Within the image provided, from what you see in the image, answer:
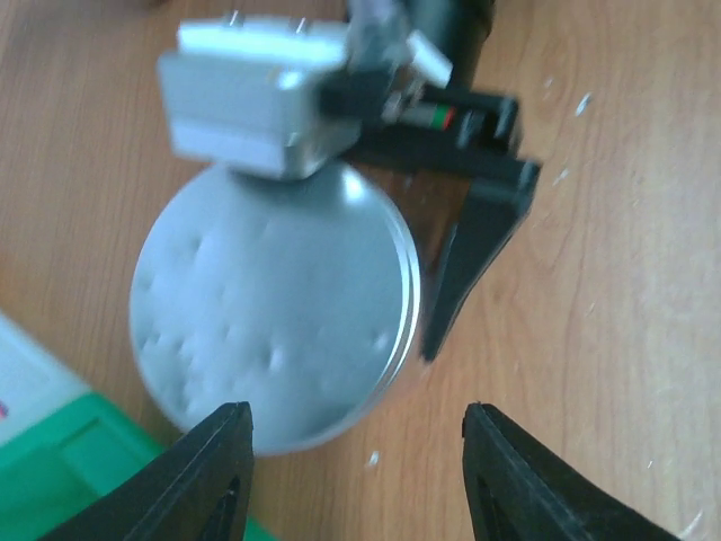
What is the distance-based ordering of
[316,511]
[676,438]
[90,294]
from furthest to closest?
[90,294], [316,511], [676,438]

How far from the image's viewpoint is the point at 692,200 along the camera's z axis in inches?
7.45

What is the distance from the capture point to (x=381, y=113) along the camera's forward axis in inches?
3.89

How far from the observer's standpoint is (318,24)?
0.810 feet

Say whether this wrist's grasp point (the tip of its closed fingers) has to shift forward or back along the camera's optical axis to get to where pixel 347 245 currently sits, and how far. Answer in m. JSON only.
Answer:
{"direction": "forward", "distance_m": 0.019}

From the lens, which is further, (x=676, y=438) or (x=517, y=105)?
(x=676, y=438)

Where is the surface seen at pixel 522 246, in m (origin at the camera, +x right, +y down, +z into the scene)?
(0.077, -0.012, 0.203)

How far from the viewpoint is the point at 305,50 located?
9.7 centimetres

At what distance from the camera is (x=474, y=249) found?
147 mm

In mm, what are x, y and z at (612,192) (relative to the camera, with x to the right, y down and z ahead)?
(116, -36, 198)

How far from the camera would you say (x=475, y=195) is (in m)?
0.142

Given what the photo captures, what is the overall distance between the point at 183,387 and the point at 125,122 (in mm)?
219

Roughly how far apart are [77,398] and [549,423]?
8.46 inches

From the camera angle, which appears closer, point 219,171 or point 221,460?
point 221,460

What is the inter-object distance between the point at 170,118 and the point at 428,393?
0.154 metres

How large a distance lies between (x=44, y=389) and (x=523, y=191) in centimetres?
22.5

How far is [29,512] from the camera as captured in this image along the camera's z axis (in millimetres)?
195

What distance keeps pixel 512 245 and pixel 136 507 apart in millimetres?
185

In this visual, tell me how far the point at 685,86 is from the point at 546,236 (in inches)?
3.63

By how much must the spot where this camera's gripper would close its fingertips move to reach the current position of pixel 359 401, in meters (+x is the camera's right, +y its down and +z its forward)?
(0.000, -0.003, 0.013)

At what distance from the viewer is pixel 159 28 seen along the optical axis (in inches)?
10.98

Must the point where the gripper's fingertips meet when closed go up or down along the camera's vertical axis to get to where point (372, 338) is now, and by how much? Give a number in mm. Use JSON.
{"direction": "up", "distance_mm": 18}

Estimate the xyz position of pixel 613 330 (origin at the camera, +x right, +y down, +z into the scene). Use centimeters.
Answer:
(11.0, 2.5, 18.8)

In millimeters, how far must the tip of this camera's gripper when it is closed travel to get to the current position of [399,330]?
26

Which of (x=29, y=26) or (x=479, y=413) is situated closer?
(x=479, y=413)

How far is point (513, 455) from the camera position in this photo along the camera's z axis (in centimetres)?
6.8

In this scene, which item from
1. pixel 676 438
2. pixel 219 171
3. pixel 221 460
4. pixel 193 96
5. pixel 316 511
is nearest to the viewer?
pixel 221 460
